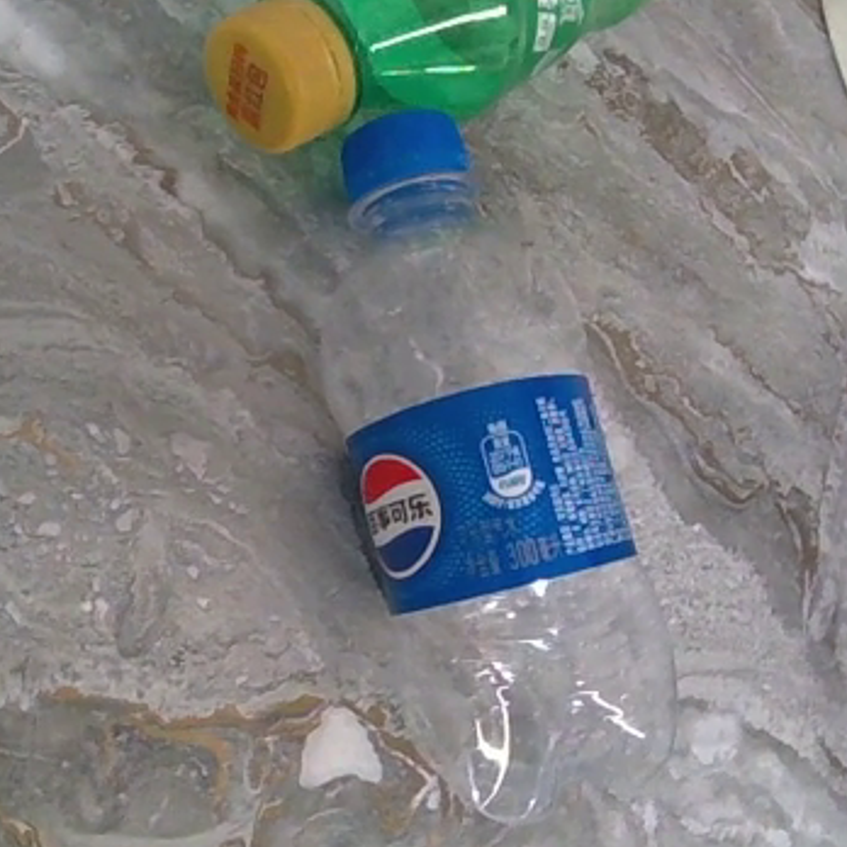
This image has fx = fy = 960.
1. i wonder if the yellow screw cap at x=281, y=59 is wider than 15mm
Yes
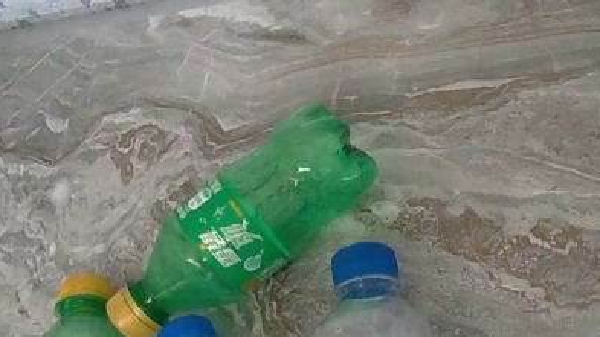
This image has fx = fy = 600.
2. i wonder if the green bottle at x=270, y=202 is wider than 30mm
Yes
